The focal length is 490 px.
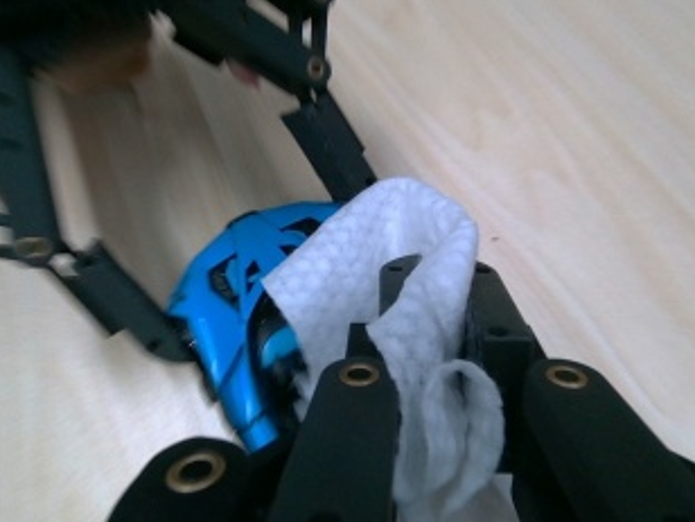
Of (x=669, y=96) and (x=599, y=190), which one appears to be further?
(x=669, y=96)

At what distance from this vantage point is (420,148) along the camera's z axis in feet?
0.634

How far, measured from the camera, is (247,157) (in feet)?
0.639

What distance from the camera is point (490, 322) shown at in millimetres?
78

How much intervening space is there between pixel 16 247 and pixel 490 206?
5.66 inches

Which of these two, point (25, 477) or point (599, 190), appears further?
point (599, 190)

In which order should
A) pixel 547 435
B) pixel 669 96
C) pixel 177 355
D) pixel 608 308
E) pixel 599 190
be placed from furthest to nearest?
pixel 669 96, pixel 599 190, pixel 608 308, pixel 177 355, pixel 547 435

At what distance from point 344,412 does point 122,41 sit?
0.460ft

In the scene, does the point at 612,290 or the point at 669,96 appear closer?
the point at 612,290

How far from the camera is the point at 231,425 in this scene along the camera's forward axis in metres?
0.127

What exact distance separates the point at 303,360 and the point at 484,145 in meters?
0.117

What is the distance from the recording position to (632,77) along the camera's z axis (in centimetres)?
20.7

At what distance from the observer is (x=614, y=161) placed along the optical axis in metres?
0.186

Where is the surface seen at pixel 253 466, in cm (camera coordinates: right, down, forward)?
(-1.1, 2.4, 5.8)

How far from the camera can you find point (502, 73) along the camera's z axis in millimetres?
211

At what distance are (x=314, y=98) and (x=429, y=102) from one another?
0.073 metres

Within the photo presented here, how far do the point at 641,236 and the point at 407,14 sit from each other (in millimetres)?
148

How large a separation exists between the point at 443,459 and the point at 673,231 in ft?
0.497

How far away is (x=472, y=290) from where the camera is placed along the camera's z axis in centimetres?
9.0

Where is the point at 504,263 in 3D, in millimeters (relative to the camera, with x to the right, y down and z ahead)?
(55, 1, 168)

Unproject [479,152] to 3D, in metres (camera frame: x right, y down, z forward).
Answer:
(0.053, -0.043, 0.191)

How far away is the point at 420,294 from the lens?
0.273ft

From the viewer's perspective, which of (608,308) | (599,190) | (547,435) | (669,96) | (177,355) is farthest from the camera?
(669,96)
